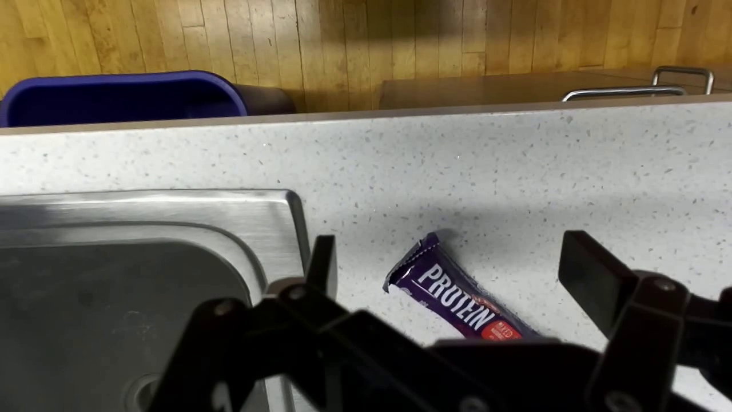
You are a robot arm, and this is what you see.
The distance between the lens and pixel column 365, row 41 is 106.8 centimeters.
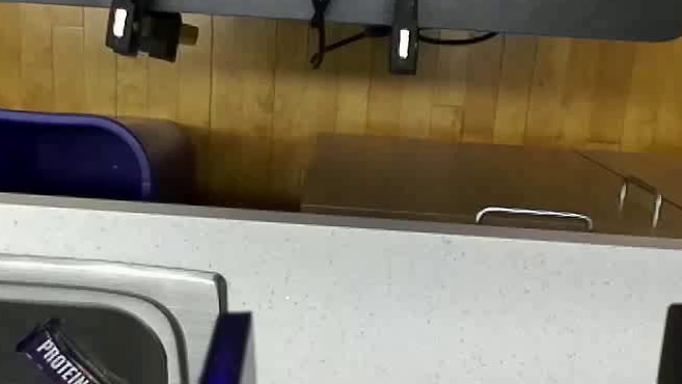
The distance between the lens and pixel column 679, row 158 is 142.8 centimeters.
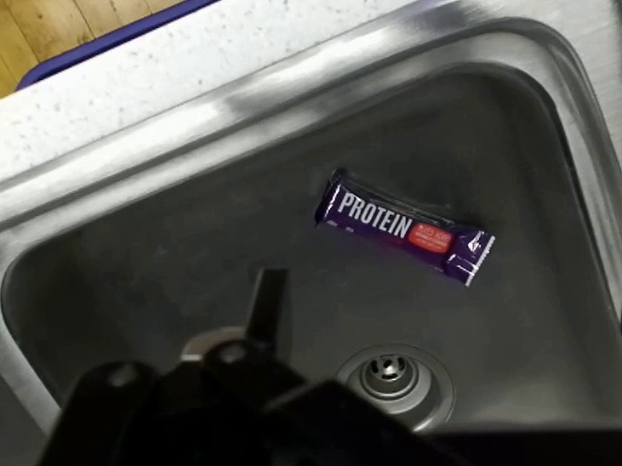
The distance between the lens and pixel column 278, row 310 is 13.5 centimeters.
